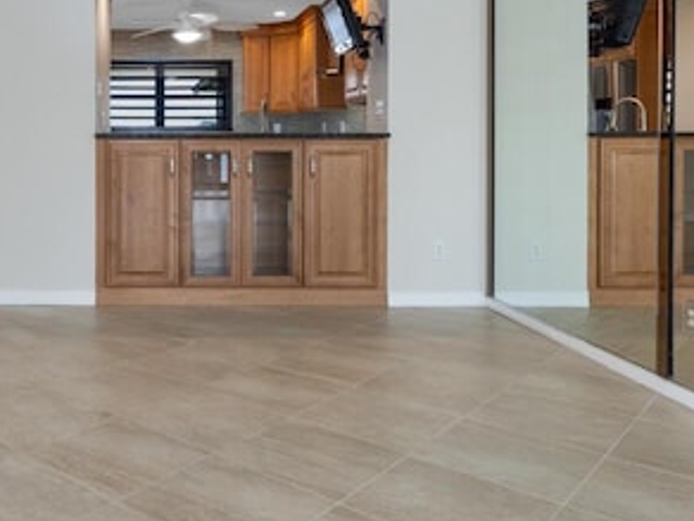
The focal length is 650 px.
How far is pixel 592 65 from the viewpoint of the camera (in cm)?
407

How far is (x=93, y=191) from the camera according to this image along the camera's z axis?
3.76 m

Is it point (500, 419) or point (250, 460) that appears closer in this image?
point (250, 460)

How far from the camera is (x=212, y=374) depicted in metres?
2.85

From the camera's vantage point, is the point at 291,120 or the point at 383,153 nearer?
the point at 383,153

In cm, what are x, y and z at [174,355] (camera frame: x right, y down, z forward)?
(-83, 44, 307)

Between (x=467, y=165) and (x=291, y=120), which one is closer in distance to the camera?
(x=467, y=165)

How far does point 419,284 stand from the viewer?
4.27m

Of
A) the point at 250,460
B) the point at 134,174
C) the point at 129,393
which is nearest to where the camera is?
the point at 250,460

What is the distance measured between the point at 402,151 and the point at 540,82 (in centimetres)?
87

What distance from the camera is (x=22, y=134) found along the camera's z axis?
3.61m

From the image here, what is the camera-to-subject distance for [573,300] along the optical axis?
4050 millimetres

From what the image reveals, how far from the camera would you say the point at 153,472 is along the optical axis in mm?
1986

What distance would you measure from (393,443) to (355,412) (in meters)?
0.27

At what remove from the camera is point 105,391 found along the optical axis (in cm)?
257

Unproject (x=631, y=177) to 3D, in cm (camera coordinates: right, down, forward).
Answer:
(146, -48, 388)

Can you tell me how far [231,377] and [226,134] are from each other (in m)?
1.70

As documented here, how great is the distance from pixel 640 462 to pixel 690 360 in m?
0.93

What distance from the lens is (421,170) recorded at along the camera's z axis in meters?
4.15

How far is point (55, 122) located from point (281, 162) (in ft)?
4.66

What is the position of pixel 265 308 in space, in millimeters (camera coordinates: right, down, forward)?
(-531, 277, 4075)

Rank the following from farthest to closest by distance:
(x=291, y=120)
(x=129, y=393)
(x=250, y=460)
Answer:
(x=291, y=120) > (x=129, y=393) > (x=250, y=460)

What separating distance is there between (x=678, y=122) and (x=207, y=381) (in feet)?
8.01
